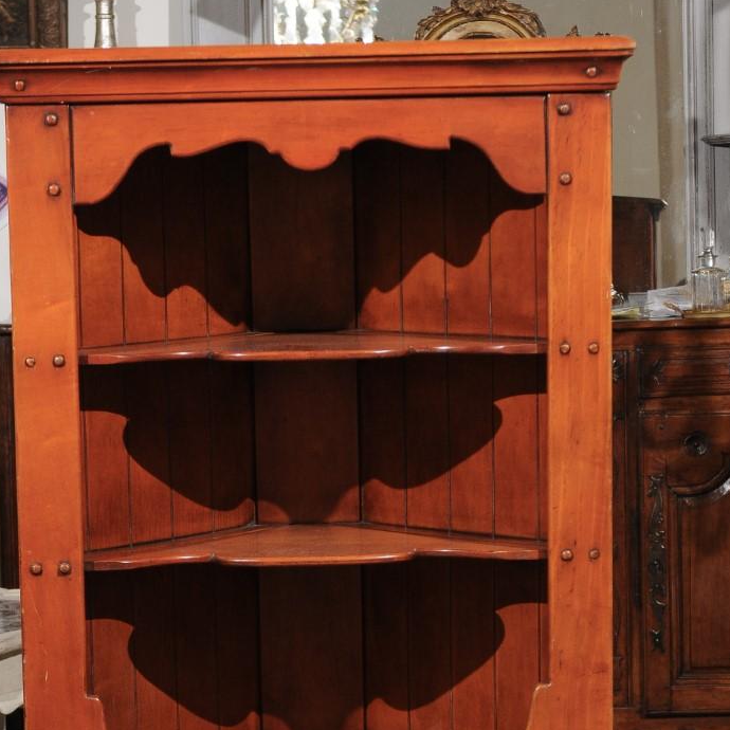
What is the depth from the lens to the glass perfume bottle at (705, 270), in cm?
532.8
